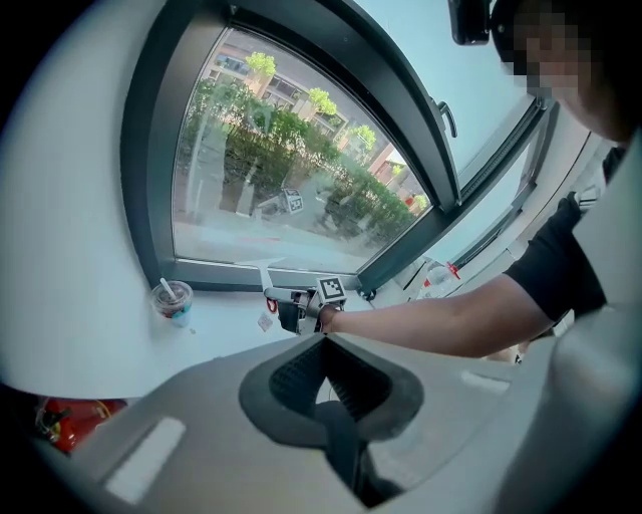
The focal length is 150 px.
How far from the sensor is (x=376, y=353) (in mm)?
73

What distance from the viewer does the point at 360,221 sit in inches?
22.82

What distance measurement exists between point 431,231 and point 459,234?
2.374 ft

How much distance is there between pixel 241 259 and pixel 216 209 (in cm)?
21.2

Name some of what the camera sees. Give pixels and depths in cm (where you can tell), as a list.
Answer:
- window glass [281,170]
- squeegee [266,279]: 38.3 cm
- cup [171,302]

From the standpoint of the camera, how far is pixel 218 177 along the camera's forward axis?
28.1cm

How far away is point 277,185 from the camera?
0.361 m

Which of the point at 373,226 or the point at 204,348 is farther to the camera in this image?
the point at 373,226

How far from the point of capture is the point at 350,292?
866 millimetres

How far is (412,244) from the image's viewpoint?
704 millimetres

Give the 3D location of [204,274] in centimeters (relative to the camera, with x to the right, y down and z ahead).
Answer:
(-36.9, 5.0, 38.8)

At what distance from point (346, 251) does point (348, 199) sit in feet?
0.954

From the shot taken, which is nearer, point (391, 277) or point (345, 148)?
point (345, 148)

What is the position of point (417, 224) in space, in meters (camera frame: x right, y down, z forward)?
(0.464, -0.171, 0.683)

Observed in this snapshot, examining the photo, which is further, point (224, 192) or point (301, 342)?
point (224, 192)

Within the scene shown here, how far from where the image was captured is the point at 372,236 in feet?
2.259

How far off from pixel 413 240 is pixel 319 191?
0.553 meters

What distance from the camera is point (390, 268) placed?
79.3cm
